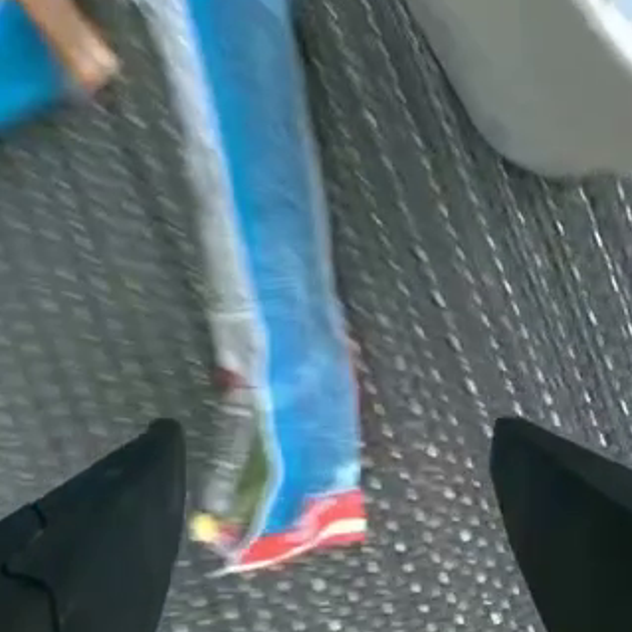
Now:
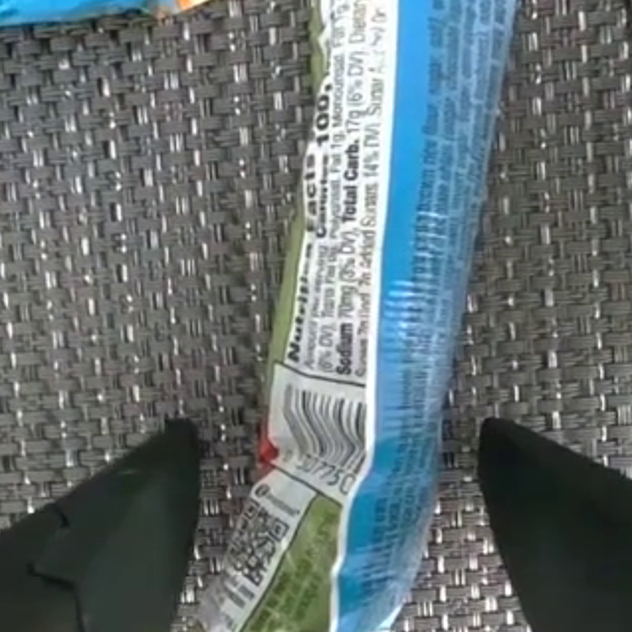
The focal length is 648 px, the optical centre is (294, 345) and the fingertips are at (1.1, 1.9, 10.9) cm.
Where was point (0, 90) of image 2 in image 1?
out of view
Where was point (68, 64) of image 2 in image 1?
[23, 152]
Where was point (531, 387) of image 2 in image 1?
[413, 279]
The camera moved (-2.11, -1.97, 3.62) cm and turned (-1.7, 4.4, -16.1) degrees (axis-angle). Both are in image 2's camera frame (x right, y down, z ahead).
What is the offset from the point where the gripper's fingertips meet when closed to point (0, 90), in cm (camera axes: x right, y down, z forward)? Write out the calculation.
In image 1: out of view, so can't triangulate
Depth ≈ 11.1 cm
Right of the camera = (x - centre x) * depth / focal length = (0 - 294) * 11.1 / 648 = -5.0 cm
Down from the camera = (y - centre y) * depth / focal length = (90 - 345) * 11.1 / 648 = -4.4 cm
Offset = (right, down, depth) - fingertips = (-5.0, -4.4, 11.1) - (1.1, 1.9, 10.9) = (-6.1, -6.3, 0.2) cm
Would closing now pinch that exact spot? no
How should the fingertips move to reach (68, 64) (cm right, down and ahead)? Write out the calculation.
In image 1: (23, 152)
Lens distortion: small
Without the rotation = (23, 152) rotated by (1.7, -4.4, 16.1) degrees = (31, 46)
Disparity in x = 31 - 68 = -37 px
Pixels from centre = 31 - 294 = -263 px
Depth = (focal length * move right - pixels from centre * move ahead) / disparity = (648 * (-2.11) - (-263) * 3.62) / (-37) = (-1367.28 - (-952.06)) / (-37) = -415.22 / (-37) = 11.2 cm
Right of the camera = (x - centre x) * depth / focal length = (68 - 294) * 11.2 / 648 = -3.9 cm
Down from the camera = (y - centre y) * depth / focal length = (64 - 345) * 11.2 / 648 = -4.9 cm
Offset = (right, down, depth) - fingertips = (-3.9, -4.9, 11.2) - (1.1, 1.9, 10.9) = (-5.0, -6.8, 0.3) cm
Would closing now pinch that exact spot? no
